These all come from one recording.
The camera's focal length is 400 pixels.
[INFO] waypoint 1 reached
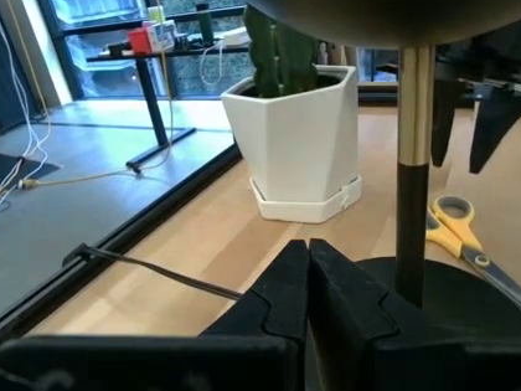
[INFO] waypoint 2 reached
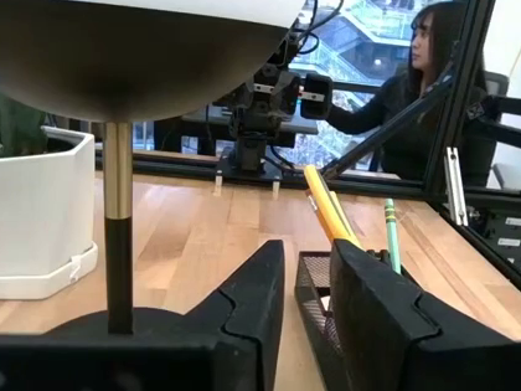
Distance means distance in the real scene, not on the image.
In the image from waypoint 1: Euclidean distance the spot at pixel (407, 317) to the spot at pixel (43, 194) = 3.2 meters
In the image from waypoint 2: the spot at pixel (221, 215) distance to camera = 0.6 meters
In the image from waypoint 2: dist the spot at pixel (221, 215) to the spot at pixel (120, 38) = 0.5 meters
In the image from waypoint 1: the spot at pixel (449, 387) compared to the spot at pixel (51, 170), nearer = the spot at pixel (449, 387)
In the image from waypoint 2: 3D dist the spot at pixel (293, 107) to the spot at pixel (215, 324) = 0.5 meters
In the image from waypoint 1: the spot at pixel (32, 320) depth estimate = 0.3 meters
